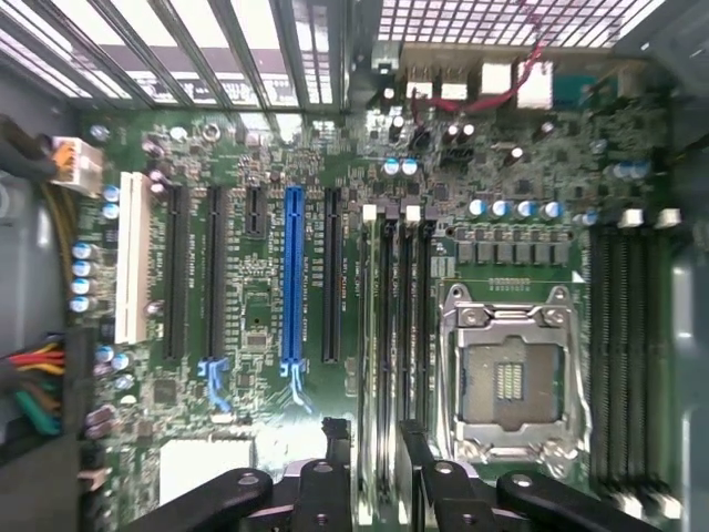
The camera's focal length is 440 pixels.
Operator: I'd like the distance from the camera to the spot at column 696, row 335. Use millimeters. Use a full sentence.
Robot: Along the camera's viewing axis, the spot at column 696, row 335 is 226 mm out.
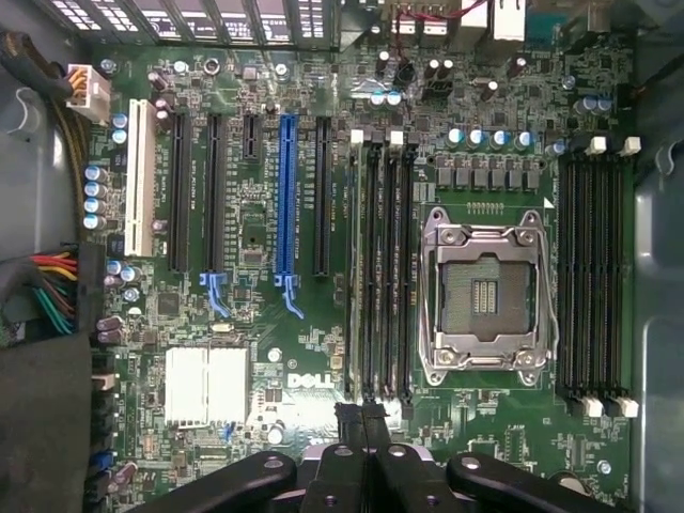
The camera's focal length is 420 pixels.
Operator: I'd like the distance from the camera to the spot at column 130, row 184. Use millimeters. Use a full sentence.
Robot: Along the camera's viewing axis, the spot at column 130, row 184 is 228 mm out.
